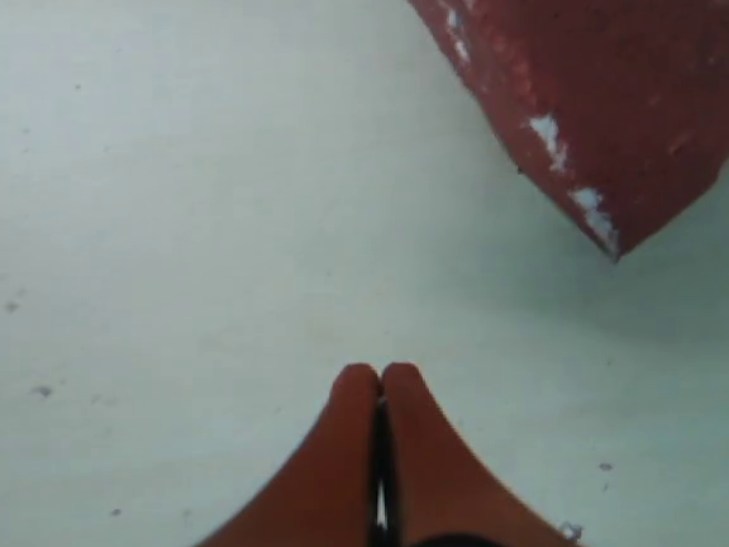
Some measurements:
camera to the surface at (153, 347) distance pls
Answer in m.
0.203
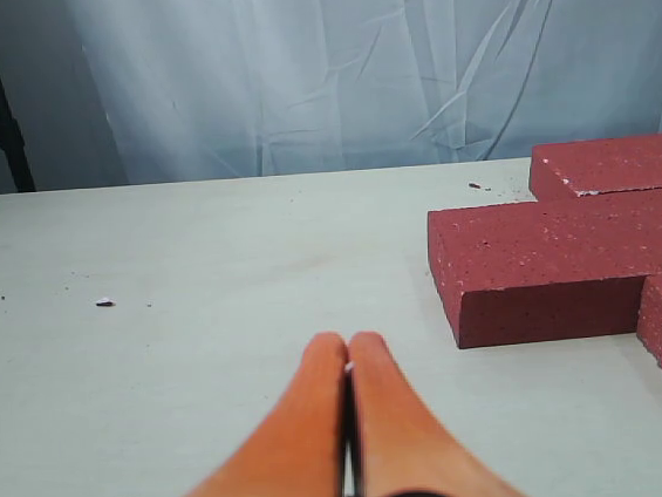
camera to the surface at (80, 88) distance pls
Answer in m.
0.693
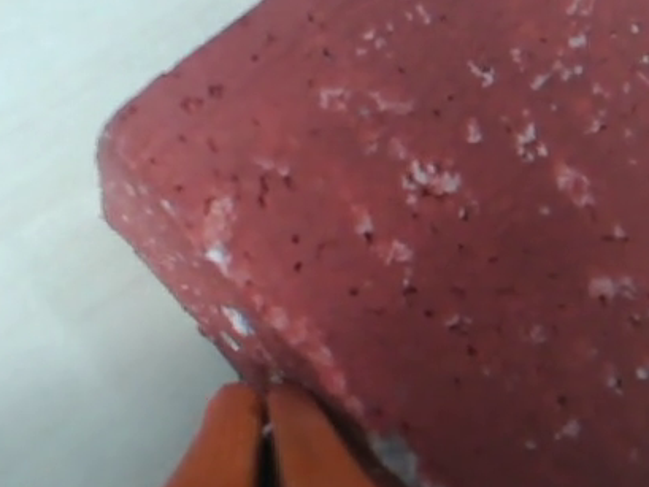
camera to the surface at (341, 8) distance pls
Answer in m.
0.114
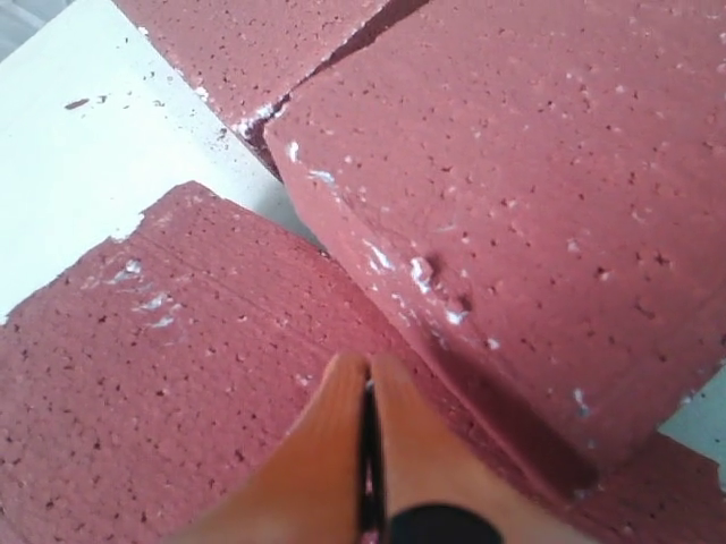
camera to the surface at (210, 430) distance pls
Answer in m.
0.145
